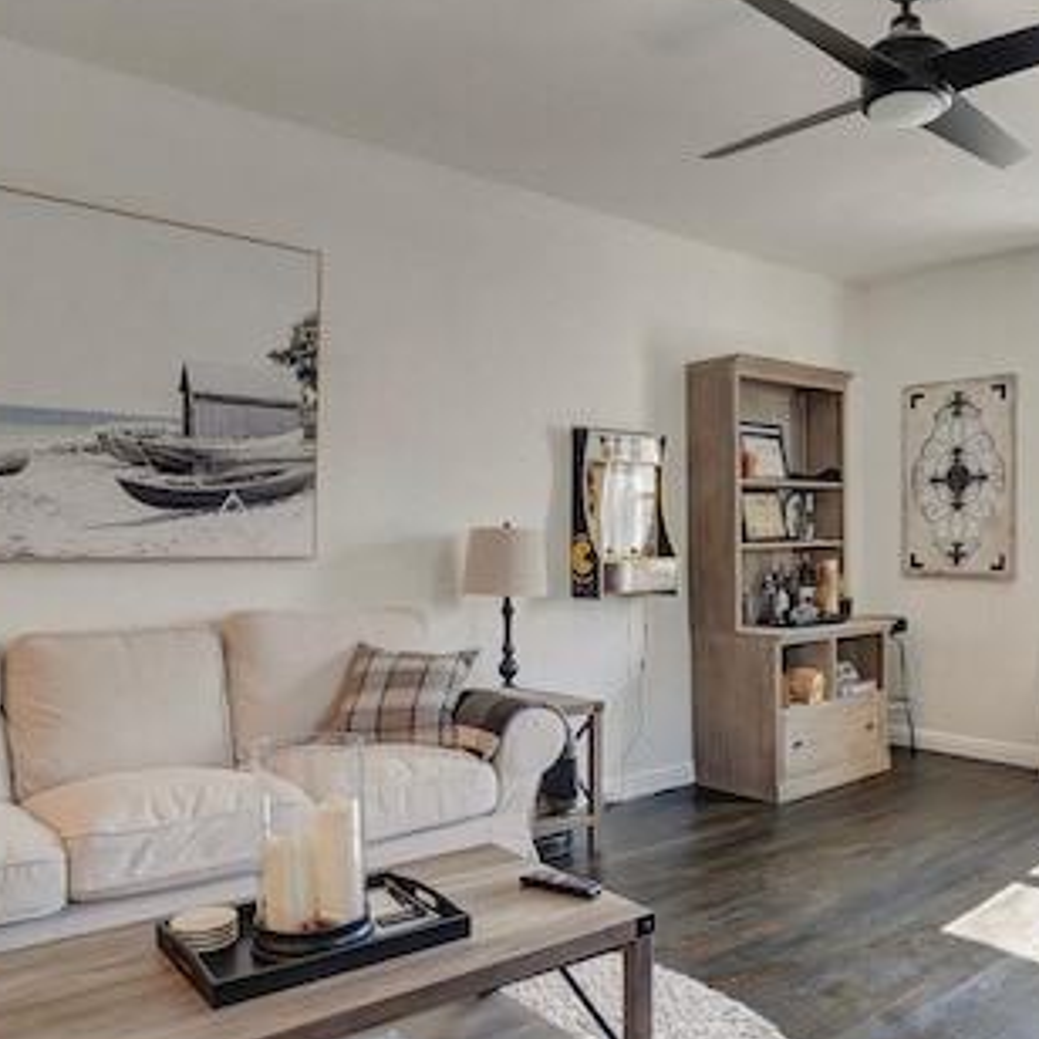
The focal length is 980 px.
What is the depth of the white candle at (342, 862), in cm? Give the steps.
Opposite edges: (337, 796), (340, 928)
Physical size ≈ 21.4 cm
Apparent size = sqrt((340 - 337)^2 + (928 - 796)^2) = 132 px
Depth = focal length * physical size / apparent size = 980 * 21.4 / 132 = 158.9 cm
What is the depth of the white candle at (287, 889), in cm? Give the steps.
Opposite edges: (287, 833), (287, 935)
Physical size ≈ 16.5 cm
Apparent size = 935 - 833 = 102 px
Depth = focal length * physical size / apparent size = 980 * 16.5 / 102 = 158.5 cm
